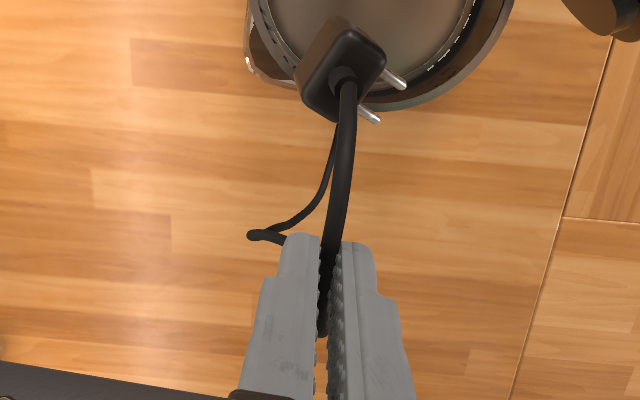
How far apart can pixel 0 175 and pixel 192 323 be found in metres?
0.24

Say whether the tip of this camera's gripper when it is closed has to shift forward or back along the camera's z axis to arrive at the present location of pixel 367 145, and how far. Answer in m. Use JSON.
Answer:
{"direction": "forward", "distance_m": 0.312}

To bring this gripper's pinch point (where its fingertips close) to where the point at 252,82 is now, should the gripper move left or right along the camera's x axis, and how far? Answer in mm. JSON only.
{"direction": "left", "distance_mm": 62}

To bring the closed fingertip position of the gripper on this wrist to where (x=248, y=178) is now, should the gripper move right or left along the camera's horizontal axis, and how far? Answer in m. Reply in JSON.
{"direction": "left", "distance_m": 0.070}

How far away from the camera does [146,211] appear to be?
20.10 inches

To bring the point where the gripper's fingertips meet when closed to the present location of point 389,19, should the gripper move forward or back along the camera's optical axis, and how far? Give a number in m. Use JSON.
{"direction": "forward", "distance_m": 0.221}

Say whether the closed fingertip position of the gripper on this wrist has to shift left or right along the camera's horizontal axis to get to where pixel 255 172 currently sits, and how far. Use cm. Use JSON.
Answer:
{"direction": "left", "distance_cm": 6.3}

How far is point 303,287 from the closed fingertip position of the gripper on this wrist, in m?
0.04

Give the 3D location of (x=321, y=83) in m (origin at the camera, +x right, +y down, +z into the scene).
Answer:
(0.001, -0.046, 0.200)

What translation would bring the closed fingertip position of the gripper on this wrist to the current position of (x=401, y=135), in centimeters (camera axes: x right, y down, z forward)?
(7.4, -8.0, 30.7)

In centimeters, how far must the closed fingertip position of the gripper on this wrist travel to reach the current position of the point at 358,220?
34.4

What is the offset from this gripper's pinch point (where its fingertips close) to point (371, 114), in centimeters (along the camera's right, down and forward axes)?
(2.2, -5.9, 6.5)

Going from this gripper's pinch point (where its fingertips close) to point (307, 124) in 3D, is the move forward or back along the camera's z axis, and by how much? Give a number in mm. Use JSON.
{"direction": "forward", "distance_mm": 307}

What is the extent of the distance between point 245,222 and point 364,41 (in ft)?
1.11

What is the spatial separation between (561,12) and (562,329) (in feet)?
1.06

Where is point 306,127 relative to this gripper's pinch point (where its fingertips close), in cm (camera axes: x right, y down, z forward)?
(-1.4, -8.8, 30.8)

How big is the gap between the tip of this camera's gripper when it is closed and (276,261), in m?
0.37

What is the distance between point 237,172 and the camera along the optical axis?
0.49 metres

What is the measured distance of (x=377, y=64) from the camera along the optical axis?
7.86 inches

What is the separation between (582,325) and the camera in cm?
54.3
